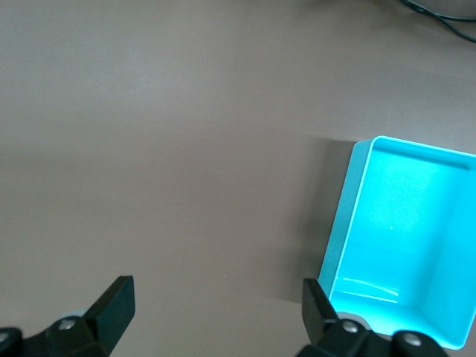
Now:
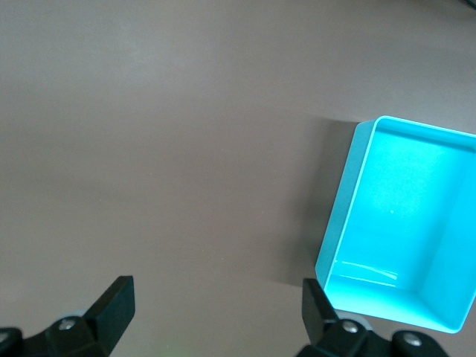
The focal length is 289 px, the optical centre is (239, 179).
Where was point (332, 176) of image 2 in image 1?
[332, 193]
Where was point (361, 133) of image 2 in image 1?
[359, 152]
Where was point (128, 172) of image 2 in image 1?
[133, 191]
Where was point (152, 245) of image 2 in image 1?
[155, 262]
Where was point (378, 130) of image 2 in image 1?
[375, 149]
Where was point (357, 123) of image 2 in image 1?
[354, 142]
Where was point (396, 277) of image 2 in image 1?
[397, 294]
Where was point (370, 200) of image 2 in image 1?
[370, 216]
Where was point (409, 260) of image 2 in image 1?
[410, 276]
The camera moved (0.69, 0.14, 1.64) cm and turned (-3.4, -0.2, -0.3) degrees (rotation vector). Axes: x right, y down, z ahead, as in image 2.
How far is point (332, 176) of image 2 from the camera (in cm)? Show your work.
Same point in image 1: (332, 193)
Lens distortion: small
With the camera's turn undone = (332, 193) rotated by (3.4, 0.2, 0.3) degrees = (333, 176)
Parallax in x = 333 - 332 = 1 px, too small to triangulate
Estimated depth ~ 53.8 cm
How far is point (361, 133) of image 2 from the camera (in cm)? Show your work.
Same point in image 1: (359, 152)
Lens distortion: small
With the camera's turn undone = (359, 152) rotated by (3.4, 0.2, 0.3) degrees = (361, 135)
Parallax in y = 135 - 133 = 2 px, too small to triangulate
Estimated depth ~ 47.9 cm
